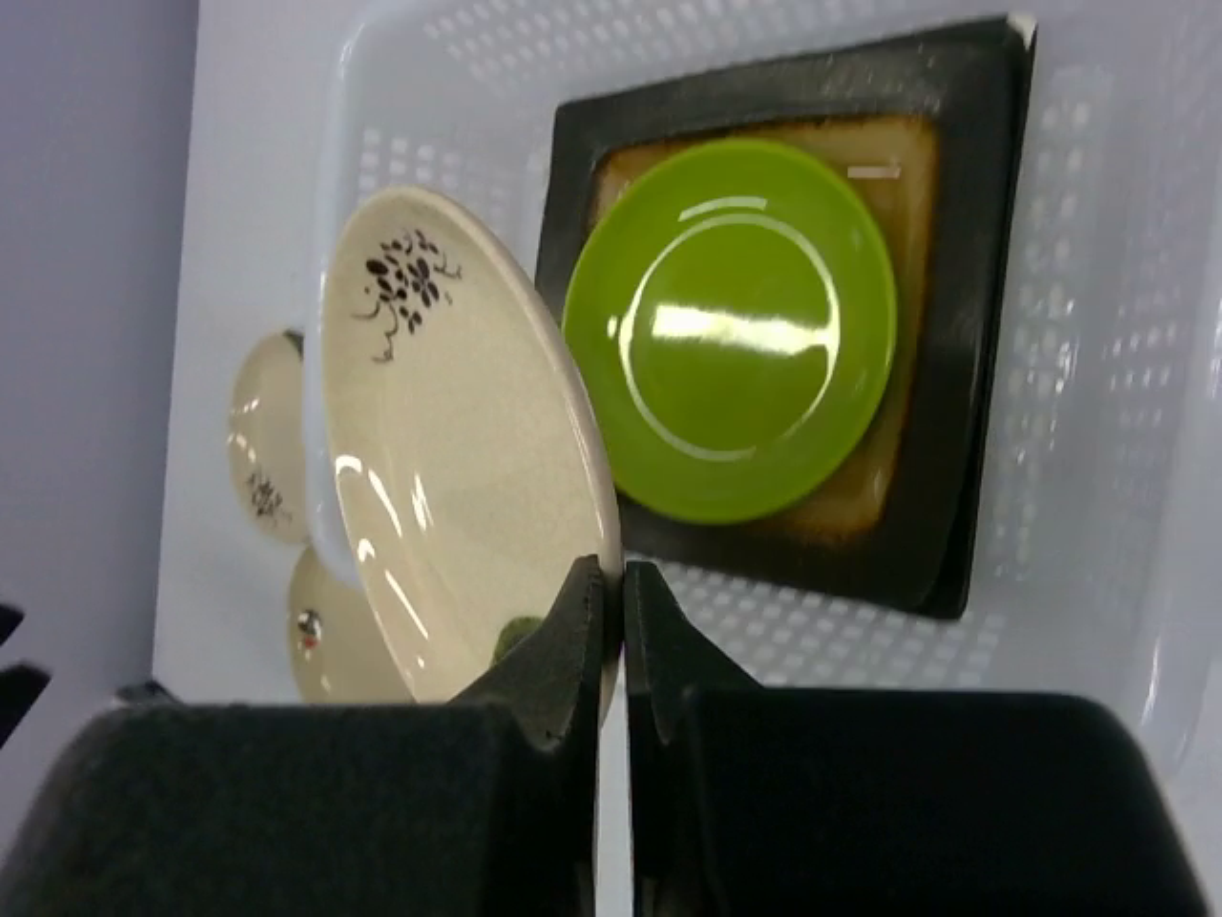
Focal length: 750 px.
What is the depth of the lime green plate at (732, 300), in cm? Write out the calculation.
Real size ~ 14.5 cm
Edge pixels: (677, 156), (798, 498)
Size in the image = sqrt((798 - 677)**2 + (498 - 156)**2) = 363 px
Distance = focal length * real size / size in the image = 750 * 14.5 / 363 = 30.0 cm
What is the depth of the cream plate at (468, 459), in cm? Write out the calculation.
Real size ~ 10.5 cm
Edge pixels: (377, 196), (517, 618)
Size in the image = sqrt((517 - 377)**2 + (618 - 196)**2) = 445 px
Distance = focal length * real size / size in the image = 750 * 10.5 / 445 = 17.7 cm
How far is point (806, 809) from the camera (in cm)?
3.1
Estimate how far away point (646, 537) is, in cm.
32.5
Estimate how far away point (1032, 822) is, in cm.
3.1
